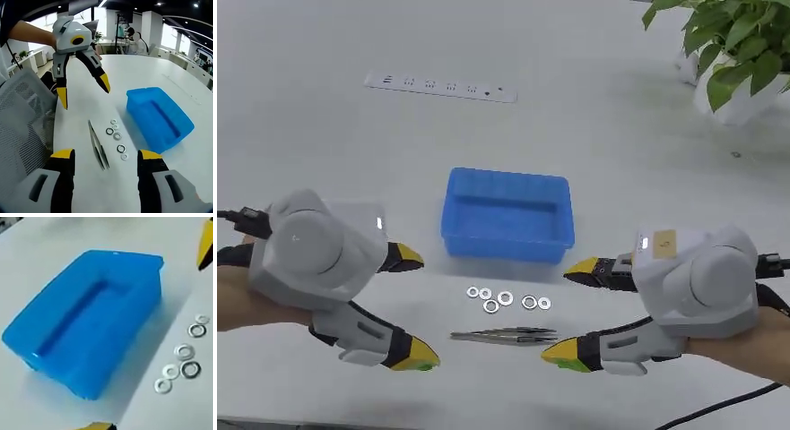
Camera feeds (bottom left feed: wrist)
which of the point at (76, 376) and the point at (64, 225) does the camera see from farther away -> the point at (64, 225)
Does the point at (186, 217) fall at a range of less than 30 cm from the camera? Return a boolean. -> false
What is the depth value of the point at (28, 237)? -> about 67.1 cm
